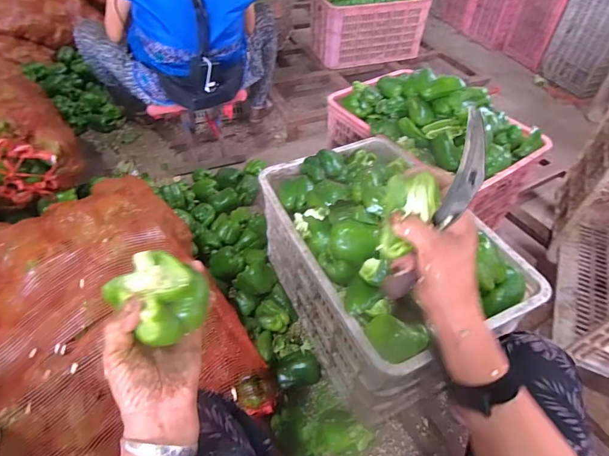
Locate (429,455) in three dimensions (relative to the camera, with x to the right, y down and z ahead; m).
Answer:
(0.233, 0.426, 0.709)

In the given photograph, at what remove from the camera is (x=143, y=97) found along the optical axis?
1103 mm

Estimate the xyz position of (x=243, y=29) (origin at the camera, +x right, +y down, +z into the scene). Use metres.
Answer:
(-0.190, -0.617, 1.098)

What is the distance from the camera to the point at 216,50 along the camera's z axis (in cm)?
106.2

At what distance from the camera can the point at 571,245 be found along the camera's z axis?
3.125 feet

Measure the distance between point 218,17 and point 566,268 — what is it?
114.8cm

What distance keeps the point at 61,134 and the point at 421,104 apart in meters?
1.007

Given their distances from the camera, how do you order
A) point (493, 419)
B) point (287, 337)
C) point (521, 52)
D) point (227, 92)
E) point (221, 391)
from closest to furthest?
point (493, 419) < point (221, 391) < point (287, 337) < point (227, 92) < point (521, 52)

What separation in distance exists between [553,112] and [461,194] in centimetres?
148.9

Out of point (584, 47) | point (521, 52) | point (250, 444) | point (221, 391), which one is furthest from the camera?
point (521, 52)

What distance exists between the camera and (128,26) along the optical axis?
3.180 ft

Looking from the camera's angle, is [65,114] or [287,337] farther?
[65,114]

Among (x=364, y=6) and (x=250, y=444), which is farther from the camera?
(x=364, y=6)

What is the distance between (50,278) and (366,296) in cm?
57.7

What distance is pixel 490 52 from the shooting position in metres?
1.722

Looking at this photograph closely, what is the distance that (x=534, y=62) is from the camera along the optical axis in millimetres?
1620

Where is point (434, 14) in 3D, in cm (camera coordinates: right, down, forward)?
(74.8, -123.6, 208.9)

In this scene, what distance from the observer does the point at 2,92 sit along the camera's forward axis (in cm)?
97.7

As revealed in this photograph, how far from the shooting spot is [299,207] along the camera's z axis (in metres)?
0.730

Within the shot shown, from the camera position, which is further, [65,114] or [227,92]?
[65,114]

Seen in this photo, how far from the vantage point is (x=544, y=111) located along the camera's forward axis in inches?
59.65

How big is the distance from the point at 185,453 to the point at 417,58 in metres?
1.777

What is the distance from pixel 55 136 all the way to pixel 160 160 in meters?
0.439
